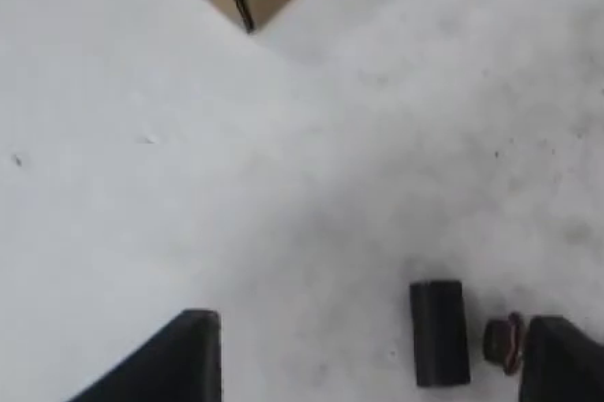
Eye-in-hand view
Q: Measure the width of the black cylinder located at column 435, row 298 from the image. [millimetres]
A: 18
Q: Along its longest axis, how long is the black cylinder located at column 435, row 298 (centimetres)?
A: 3.3
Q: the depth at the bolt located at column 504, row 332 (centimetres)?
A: 22.6
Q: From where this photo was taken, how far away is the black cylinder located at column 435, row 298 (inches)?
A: 8.8
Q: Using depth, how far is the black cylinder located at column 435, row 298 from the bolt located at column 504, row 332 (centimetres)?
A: 2.6
